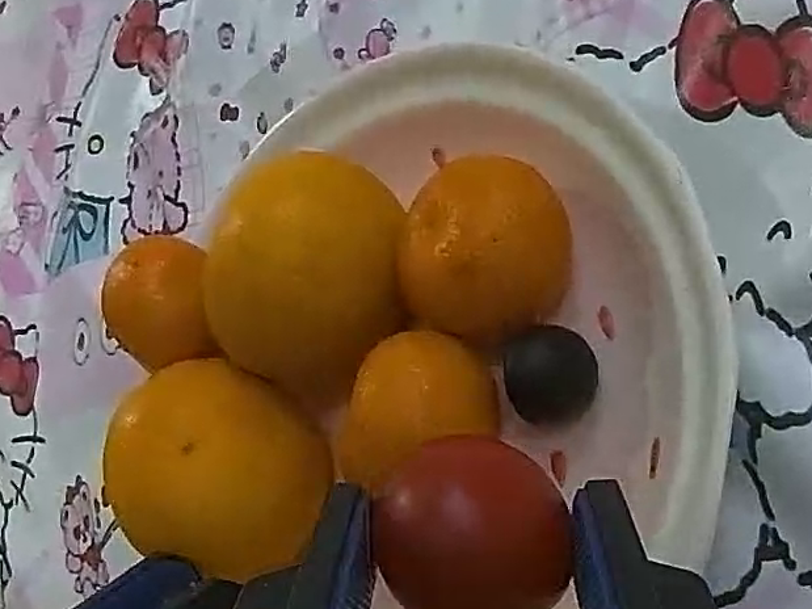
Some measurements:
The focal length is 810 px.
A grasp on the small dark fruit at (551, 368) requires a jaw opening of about 2.1 centimetres.
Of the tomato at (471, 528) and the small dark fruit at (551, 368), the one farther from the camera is the small dark fruit.
